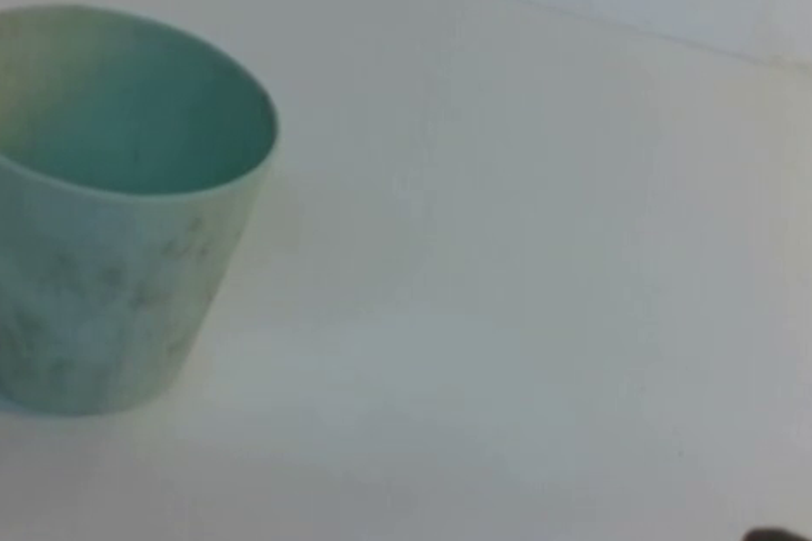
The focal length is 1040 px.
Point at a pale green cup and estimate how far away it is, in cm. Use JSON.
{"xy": [90, 204], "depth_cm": 22.3}
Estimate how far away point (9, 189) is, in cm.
22.4
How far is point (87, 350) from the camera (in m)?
0.267
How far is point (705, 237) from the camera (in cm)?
46.6
